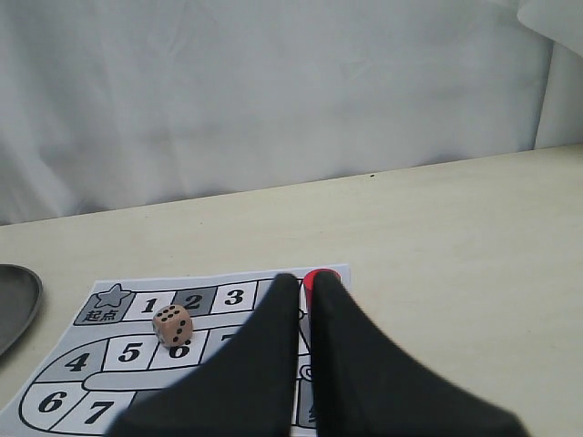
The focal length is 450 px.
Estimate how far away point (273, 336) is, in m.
0.082
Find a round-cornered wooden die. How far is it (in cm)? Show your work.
Pixel: (170, 322)
Edge pixels: (163, 307), (182, 343)
Apparent size = √((182 - 163)² + (343 - 307)²) = 41 px
Physical size ≈ 3.9 cm
Depth = focal length · physical size / apparent size = 450 · 3.9 / 41 = 42.8 cm
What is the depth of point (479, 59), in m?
0.678
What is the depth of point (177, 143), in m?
0.691
